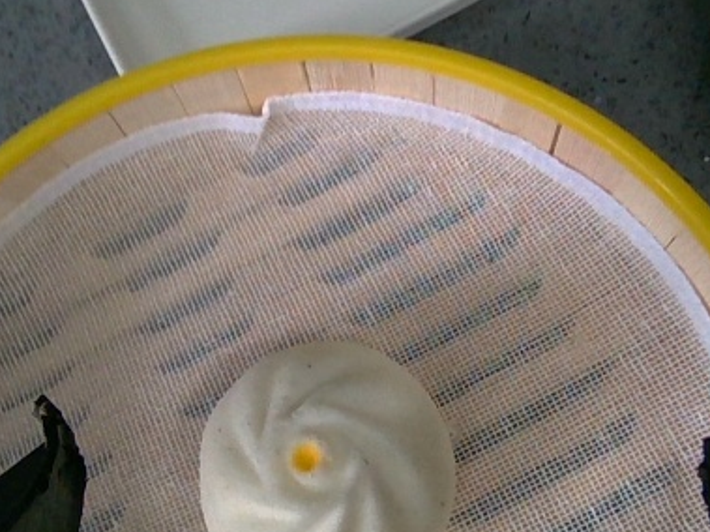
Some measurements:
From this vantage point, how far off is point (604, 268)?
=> Approx. 0.187 meters.
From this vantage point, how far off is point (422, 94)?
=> Approx. 0.189 meters.
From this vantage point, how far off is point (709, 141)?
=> Approx. 0.236 meters.
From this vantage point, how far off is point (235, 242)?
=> Approx. 0.205 meters.
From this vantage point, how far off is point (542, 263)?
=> Approx. 0.193 meters.
